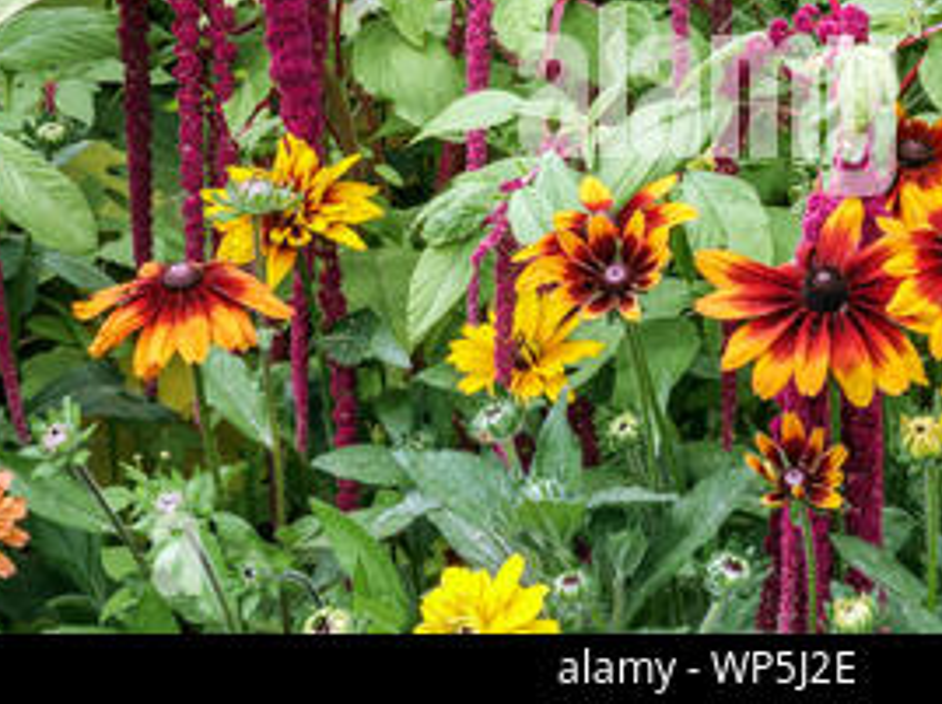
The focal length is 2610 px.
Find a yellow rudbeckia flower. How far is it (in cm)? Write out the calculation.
Location: (299, 215)
Endpoints: (218, 229), (376, 187)
Apparent size = sqrt((376 - 218)^2 + (229 - 187)^2) = 163 px
Actual size ≈ 9.4 cm
Distance from the camera = focal length * actual size / apparent size = 2610 * 9.4 / 163 = 150.5 cm
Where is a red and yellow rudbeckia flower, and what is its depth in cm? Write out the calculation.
Location: (814, 316)
Endpoints: (698, 267), (919, 355)
Apparent size = sqrt((919 - 698)^2 + (355 - 267)^2) = 238 px
Actual size ≈ 12.0 cm
Distance from the camera = focal length * actual size / apparent size = 2610 * 12.0 / 238 = 131.6 cm
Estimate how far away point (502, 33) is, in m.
1.529
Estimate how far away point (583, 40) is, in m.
1.614
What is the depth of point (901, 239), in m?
1.337
